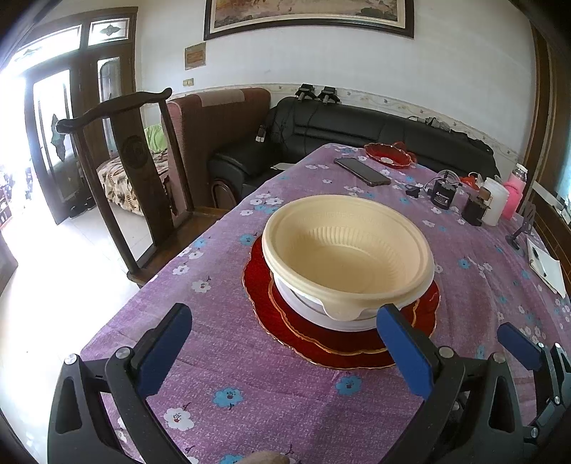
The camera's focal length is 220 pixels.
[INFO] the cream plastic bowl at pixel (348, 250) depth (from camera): 23.1 cm
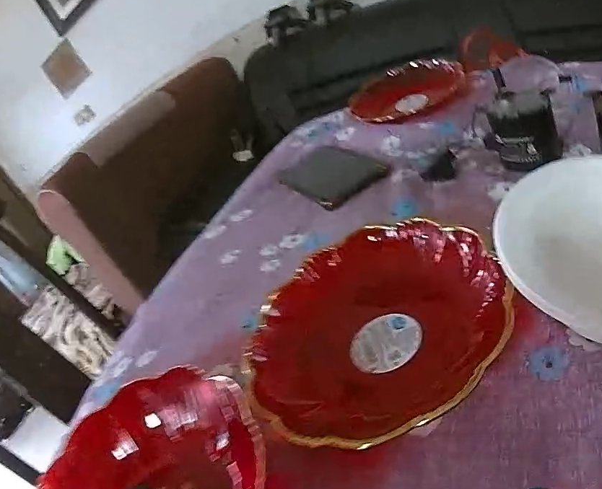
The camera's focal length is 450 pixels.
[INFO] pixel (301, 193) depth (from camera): 49.0 cm
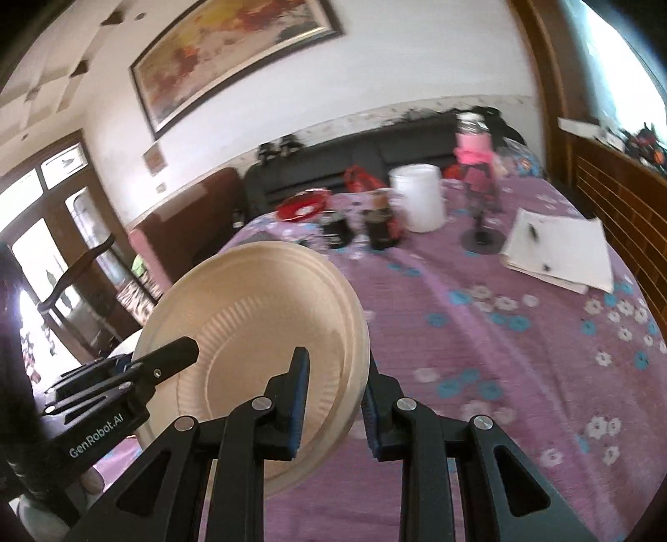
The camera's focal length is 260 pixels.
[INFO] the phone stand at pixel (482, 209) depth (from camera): 32.1 cm
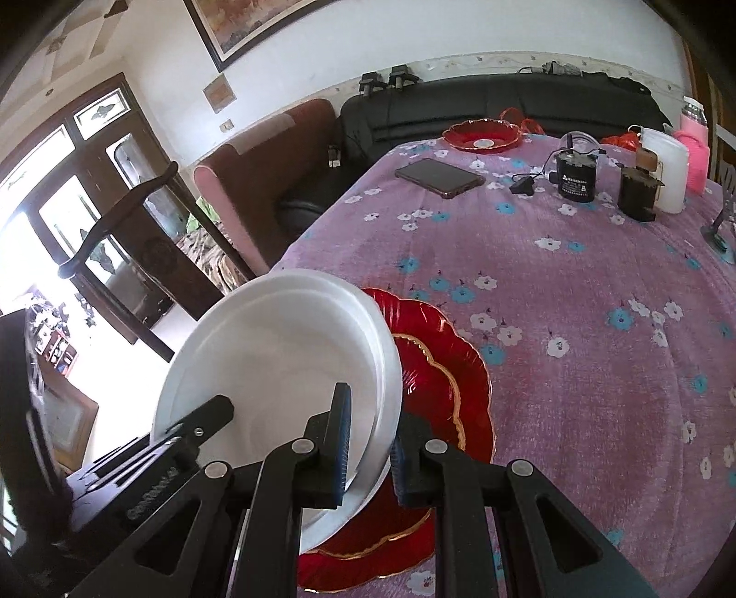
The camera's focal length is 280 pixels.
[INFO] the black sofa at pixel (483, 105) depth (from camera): 95.5 cm
